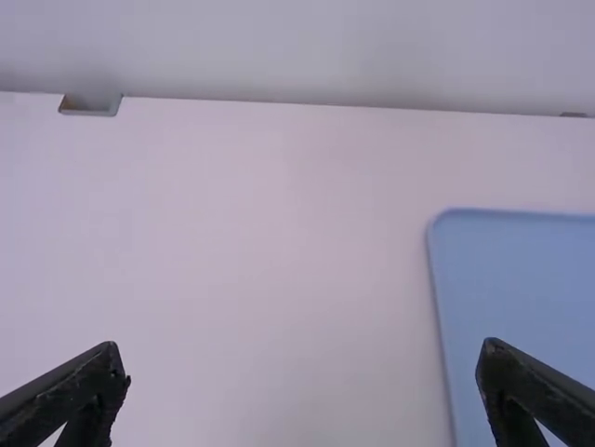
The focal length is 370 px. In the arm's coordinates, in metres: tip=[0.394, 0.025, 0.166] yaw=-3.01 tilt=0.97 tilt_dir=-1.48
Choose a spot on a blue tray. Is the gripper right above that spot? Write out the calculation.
Blue tray: pixel (513, 274)
Going straight down, the gripper lands at: (290, 408)
Error right in the picture ≈ 0.202 m
Error up in the picture ≈ 0.107 m
Picture right, in the arm's axes = (cos(yaw), sin(yaw)) = (cos(-3.01), sin(-3.01)) = (-0.991, -0.131)
Picture up, in the arm's axes = (-sin(yaw), cos(yaw)) = (0.131, -0.991)
Move = error right × picture right + error up × picture up = 0.202 × (-0.991, -0.131) + 0.107 × (0.131, -0.991) = (-0.186, -0.132) m
Goal = tip + move = (0.394, 0.025) + (-0.186, -0.132) = (0.208, -0.107) m
Distance to move = √((-0.186)² + (-0.132)²) = 0.228 m
Lined up (within 0.02 m)? 0.228 ≥ 0.02, so no
